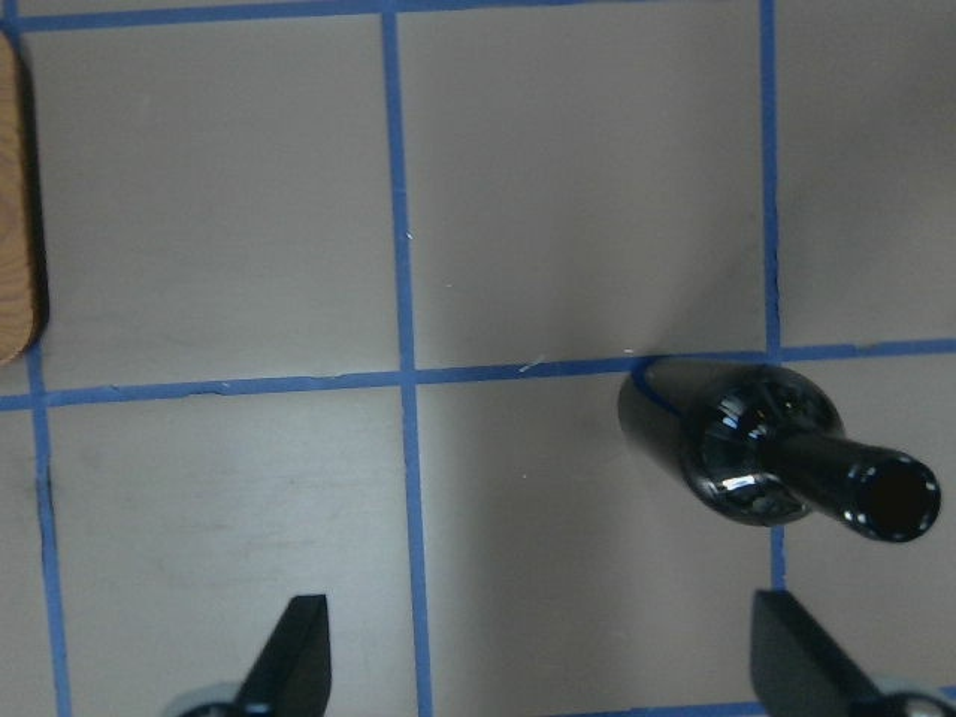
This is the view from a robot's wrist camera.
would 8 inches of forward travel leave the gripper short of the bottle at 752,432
Nope
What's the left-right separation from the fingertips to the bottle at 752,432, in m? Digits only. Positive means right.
+0.100
